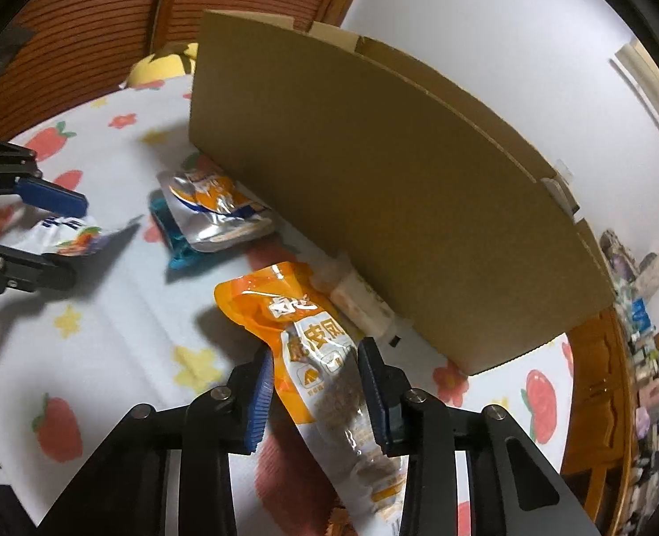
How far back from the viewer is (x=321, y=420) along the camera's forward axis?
103mm

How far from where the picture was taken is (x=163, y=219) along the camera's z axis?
0.146m

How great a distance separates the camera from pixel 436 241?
5.01 inches

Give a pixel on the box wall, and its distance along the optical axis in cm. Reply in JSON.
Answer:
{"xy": [391, 185], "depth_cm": 12.5}

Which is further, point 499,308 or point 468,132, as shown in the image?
point 499,308

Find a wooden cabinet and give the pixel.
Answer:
(598, 403)

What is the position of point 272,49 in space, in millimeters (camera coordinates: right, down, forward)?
(-29, -116, 108)

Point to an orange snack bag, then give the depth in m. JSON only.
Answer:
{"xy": [306, 355], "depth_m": 0.110}

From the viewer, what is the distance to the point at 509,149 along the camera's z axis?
0.246m

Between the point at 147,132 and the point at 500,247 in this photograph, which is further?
the point at 147,132

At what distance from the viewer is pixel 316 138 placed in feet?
0.433

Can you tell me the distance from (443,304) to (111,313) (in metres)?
0.186

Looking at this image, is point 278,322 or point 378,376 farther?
point 278,322

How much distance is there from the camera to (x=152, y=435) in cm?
5.2

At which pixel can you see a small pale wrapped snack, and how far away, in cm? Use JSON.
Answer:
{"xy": [360, 297], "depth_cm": 15.6}

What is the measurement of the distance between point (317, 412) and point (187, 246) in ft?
0.346

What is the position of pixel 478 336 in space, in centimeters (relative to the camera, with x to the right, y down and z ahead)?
(9.0, 4.1, 14.3)

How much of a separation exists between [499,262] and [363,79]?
0.103 meters

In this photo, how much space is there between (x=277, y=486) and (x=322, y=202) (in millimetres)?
155

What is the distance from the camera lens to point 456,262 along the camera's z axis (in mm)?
126

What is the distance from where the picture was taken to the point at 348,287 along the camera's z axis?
156mm
